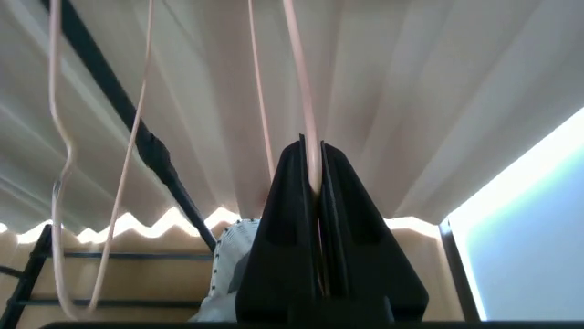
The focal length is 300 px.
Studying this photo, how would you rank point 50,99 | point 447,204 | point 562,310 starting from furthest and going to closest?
1. point 447,204
2. point 562,310
3. point 50,99

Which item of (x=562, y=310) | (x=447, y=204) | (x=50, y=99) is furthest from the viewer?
(x=447, y=204)

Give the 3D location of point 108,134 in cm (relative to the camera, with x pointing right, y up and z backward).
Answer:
(-41.3, 7.1, -66.3)

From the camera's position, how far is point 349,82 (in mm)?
617

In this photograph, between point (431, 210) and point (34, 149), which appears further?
point (431, 210)

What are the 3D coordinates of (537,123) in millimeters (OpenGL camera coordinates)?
(580, 99, -686)

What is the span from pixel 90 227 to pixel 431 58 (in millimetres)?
1169

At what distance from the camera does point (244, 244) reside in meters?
0.753

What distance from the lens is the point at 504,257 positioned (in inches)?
33.61

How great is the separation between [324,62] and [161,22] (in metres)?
0.288

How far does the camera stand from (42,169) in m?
0.723

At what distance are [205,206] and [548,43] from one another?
3.278 ft

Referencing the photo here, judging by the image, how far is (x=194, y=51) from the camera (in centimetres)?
51.0

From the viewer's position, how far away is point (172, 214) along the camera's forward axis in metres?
1.069

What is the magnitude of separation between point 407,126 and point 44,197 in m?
1.055

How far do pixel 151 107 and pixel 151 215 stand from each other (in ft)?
1.772

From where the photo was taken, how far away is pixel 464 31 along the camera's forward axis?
0.546 metres

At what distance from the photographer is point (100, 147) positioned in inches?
26.85

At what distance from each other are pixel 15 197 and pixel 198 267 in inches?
22.20

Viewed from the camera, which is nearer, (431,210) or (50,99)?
(50,99)

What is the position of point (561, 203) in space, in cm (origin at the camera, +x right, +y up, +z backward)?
(63.4, -8.7, -68.1)

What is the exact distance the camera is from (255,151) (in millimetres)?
788
